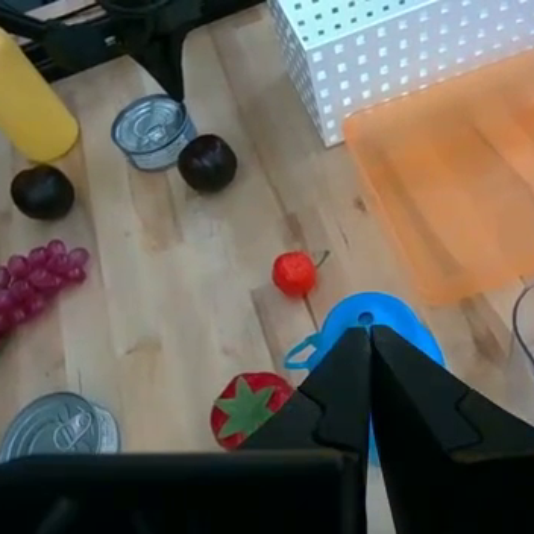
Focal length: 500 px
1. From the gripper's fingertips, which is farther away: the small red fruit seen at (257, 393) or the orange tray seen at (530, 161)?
The orange tray.
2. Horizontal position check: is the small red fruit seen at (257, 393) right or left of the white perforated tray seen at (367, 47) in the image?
Left.
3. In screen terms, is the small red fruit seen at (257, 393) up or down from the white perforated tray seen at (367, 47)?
Down.
